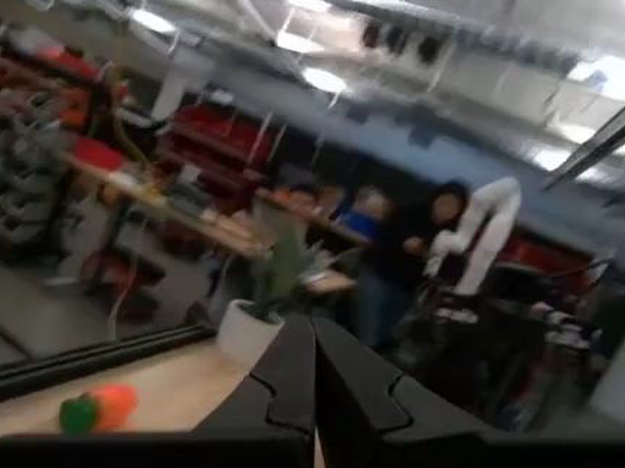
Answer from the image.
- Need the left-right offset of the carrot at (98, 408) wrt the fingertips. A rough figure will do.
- left by 166 millimetres
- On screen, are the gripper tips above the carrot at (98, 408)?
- yes
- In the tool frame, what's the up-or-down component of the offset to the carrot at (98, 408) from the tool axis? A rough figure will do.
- down by 211 millimetres
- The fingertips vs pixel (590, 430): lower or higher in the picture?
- higher
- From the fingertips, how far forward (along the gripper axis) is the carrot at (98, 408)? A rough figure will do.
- about 254 millimetres
